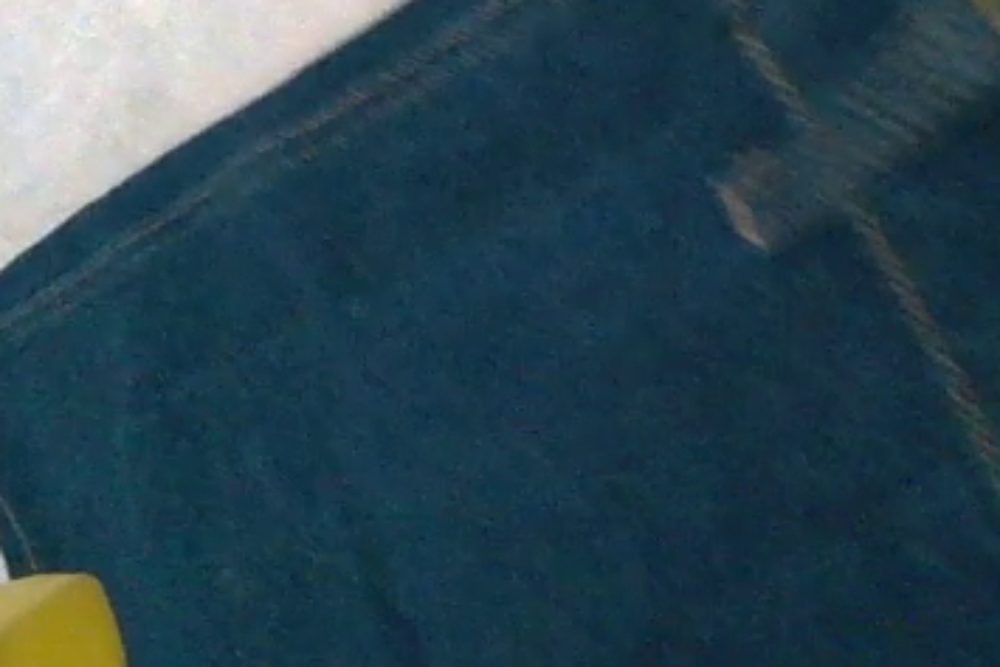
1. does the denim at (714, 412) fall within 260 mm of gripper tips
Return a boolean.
True
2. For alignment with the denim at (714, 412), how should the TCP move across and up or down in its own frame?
10 mm right; 46 mm down
